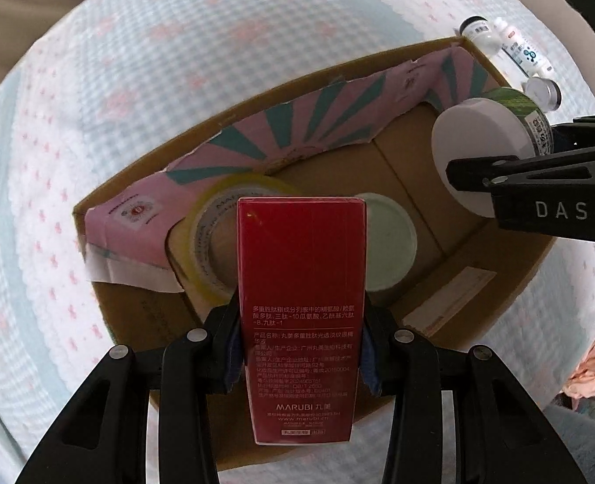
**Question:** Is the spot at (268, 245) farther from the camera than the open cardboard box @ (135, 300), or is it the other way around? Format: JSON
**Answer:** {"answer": "open cardboard box @ (135, 300)"}

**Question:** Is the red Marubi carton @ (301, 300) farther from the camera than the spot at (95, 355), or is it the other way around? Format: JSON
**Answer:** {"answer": "spot at (95, 355)"}

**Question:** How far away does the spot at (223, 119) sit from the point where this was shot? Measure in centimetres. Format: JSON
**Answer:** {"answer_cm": 13.3}

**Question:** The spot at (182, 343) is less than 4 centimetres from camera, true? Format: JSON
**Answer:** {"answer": false}

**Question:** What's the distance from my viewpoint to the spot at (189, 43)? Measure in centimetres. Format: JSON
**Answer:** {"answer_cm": 22.6}

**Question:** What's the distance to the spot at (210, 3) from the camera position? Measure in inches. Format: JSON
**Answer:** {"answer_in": 9.4}

